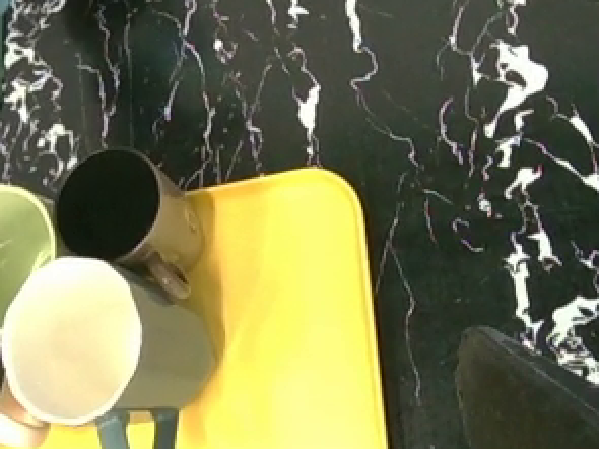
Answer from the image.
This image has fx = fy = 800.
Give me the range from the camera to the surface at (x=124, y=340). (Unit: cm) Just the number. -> 37.6
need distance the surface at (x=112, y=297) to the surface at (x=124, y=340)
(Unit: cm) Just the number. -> 2.2
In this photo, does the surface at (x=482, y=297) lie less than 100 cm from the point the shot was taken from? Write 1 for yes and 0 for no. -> 1
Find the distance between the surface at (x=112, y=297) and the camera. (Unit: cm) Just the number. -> 38.3
